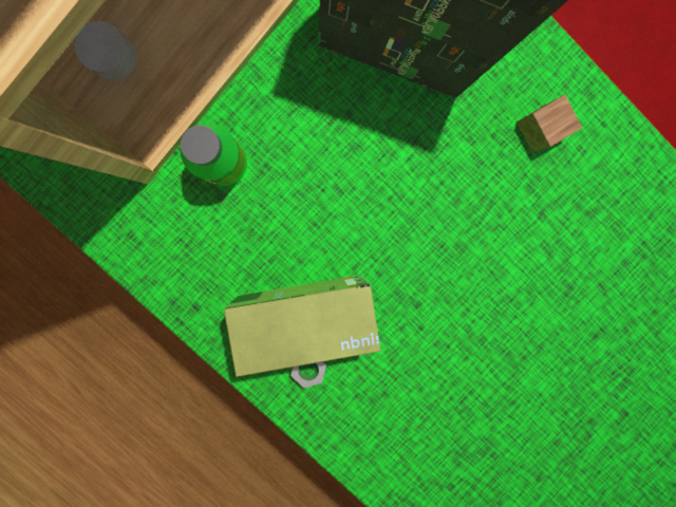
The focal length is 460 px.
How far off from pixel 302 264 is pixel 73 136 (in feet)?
0.765

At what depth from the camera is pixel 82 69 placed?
43.4cm

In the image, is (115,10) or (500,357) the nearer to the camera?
(115,10)

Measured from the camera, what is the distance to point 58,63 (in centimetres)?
43.2

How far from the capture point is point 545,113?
1.449 ft

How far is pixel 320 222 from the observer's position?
18.54 inches

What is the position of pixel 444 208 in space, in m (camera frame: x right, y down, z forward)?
(0.110, -0.047, 0.478)

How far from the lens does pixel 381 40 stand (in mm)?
400

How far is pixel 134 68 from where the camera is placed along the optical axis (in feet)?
1.432

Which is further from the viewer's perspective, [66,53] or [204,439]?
[204,439]

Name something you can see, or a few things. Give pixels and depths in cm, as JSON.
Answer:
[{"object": "cap", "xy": [105, 51], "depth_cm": 40.9}, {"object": "bottle", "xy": [212, 154], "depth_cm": 36.4}, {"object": "box", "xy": [301, 324], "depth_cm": 39.5}, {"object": "cube", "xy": [549, 124], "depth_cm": 44.2}]

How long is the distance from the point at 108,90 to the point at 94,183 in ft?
0.296

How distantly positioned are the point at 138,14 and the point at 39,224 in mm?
568

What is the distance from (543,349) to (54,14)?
1.635 ft

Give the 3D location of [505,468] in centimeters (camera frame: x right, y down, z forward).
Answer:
(18.2, 23.3, 49.9)

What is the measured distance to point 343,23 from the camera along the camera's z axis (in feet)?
1.289

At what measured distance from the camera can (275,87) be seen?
1.509 ft

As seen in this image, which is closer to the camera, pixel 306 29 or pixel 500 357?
pixel 306 29
